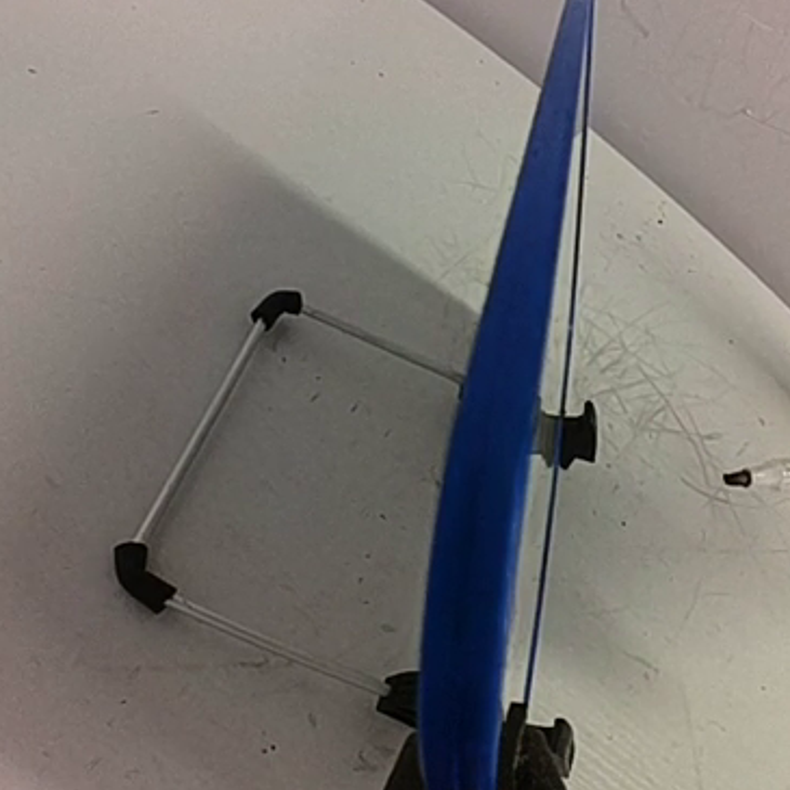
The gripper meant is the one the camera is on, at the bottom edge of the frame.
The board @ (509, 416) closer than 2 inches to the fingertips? Nope.
